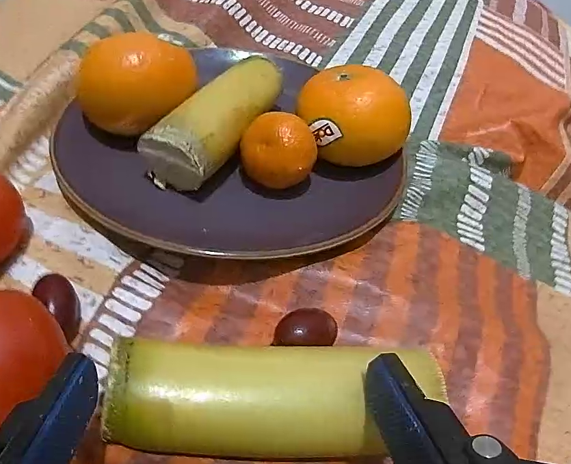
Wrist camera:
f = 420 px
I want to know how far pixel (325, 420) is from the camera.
Roughly 11.4 cm

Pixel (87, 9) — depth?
Roughly 31.3 cm

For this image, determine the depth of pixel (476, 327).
Roughly 17.1 cm

